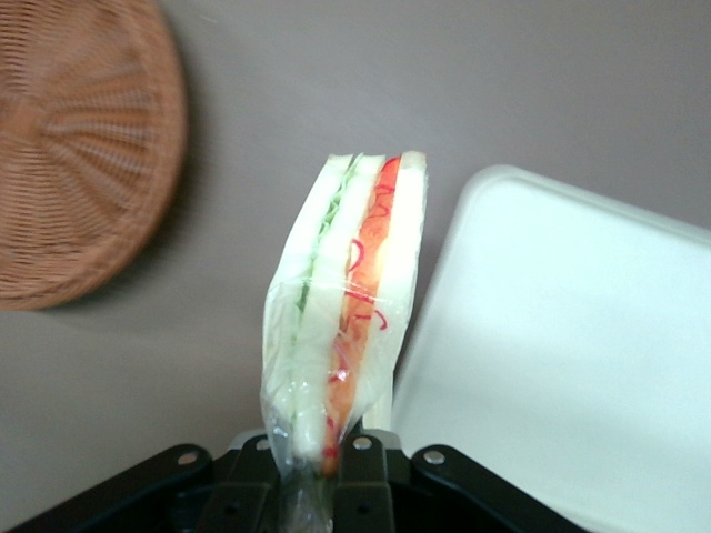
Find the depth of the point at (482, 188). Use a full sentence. The point at (482, 188) lies at roughly 34.9 cm from the camera.
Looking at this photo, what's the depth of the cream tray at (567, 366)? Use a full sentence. The distance between the lens and the cream tray at (567, 366) is 36.2 cm.
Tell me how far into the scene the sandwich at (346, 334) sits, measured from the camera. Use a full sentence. From the viewpoint of this photo, the sandwich at (346, 334) is 13.1 cm away.
